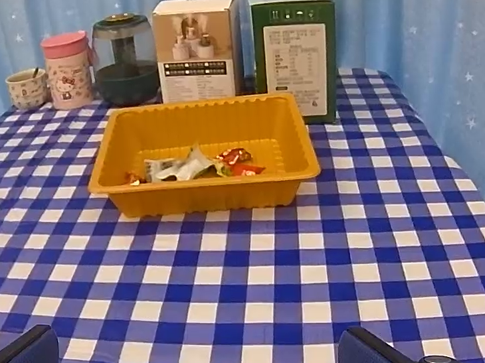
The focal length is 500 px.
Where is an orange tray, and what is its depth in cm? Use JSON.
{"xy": [268, 127], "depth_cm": 73.0}
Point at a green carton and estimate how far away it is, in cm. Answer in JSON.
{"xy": [286, 16], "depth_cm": 68.4}
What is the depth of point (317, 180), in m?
0.651
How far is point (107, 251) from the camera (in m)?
0.577
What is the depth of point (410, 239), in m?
0.536
